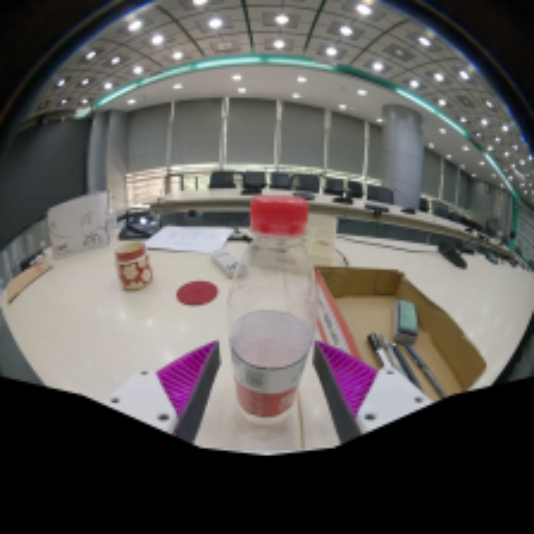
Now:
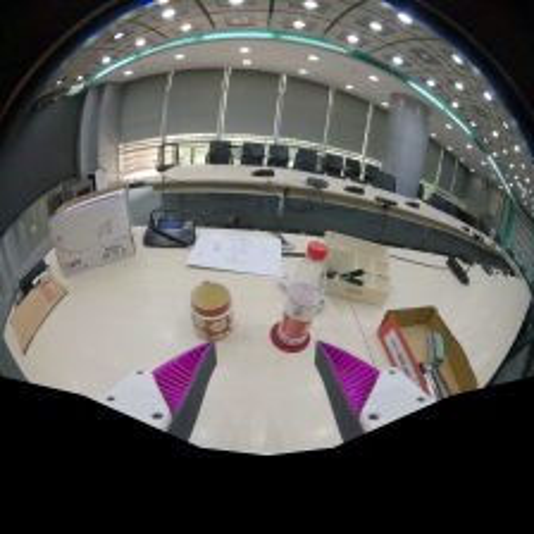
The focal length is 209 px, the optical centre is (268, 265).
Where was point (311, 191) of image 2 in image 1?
hidden
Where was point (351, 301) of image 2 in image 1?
[286, 272]
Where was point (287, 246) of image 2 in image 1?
[237, 234]
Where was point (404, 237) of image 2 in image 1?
hidden
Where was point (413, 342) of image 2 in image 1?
[366, 313]
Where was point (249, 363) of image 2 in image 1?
[146, 308]
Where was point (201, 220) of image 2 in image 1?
hidden
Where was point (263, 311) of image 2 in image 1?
[184, 275]
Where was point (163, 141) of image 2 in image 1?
[168, 172]
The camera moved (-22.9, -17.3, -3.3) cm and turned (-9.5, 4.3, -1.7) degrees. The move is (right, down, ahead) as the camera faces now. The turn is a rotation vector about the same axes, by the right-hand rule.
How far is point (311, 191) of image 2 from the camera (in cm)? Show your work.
In image 1: hidden, so can't triangulate
Estimated depth ≈ 172.5 cm
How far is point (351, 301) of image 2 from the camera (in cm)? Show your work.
In image 1: (286, 272)
Lens distortion: too large to triangulate
Estimated depth ≈ 55.8 cm
